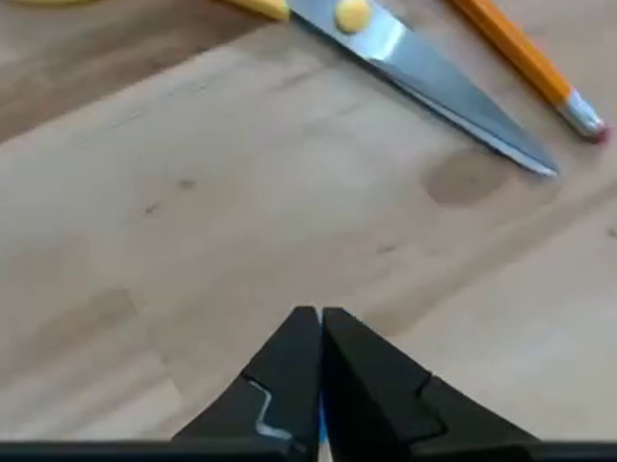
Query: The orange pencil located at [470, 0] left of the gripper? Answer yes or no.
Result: no
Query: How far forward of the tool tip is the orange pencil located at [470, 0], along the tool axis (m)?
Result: Roughly 0.077 m ahead of the tips.
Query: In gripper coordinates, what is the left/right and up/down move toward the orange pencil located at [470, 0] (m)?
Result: It's 0.046 m right and 0.068 m up.
